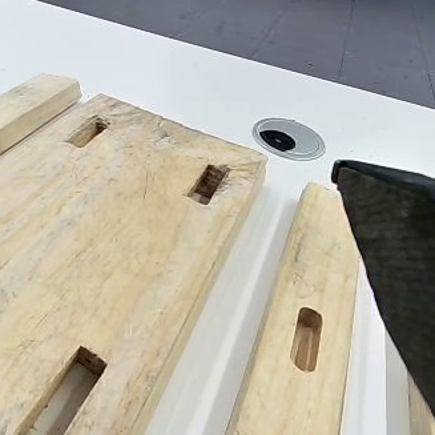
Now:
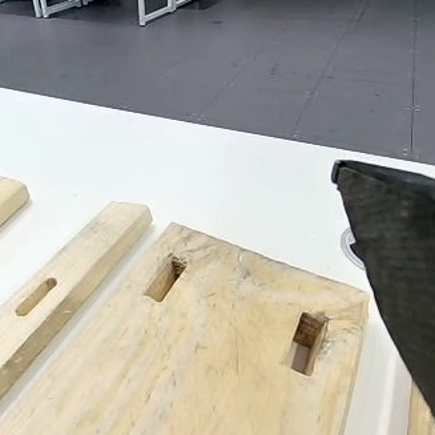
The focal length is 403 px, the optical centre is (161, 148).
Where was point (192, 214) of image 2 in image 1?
[120, 98]
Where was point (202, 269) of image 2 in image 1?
[124, 128]
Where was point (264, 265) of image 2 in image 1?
[181, 131]
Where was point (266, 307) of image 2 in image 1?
[178, 159]
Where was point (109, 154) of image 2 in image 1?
[43, 42]
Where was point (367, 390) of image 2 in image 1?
[254, 229]
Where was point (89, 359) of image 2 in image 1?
[5, 181]
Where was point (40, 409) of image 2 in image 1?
out of view
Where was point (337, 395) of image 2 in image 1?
[227, 217]
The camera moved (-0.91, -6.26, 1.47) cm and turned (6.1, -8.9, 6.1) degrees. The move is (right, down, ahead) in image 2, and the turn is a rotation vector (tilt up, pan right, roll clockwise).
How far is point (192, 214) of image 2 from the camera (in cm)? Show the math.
Match in image 1: (120, 98)
Lens distortion: small
Without the rotation = (120, 98) rotated by (-6.1, 8.9, -6.1) degrees = (180, 143)
Disparity in y = 143 − 214 = -71 px
Pixels from centre = 143 − 148 = -5 px
Depth = (focal length × move down − pixels from centre × move ahead) / disparity = (403 × (-6.26) − (-5) × 1.47) / (-71) = (-2522.78 − (-7.35)) / (-71) = -2515.43 / (-71) = 35.4 cm
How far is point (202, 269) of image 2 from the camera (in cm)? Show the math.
Match in image 1: (124, 128)
Lens distortion: small
Without the rotation = (124, 128) rotated by (-6.1, 8.9, -6.1) degrees = (187, 172)
Disparity in y = 172 − 269 = -97 px
Pixels from centre = 172 − 148 = 24 px
Depth = (focal length × move down − pixels from centre × move ahead) / disparity = (403 × (-6.26) − 24 × 1.47) / (-97) = (-2522.78 − 35.28) / (-97) = -2558.06 / (-97) = 26.4 cm
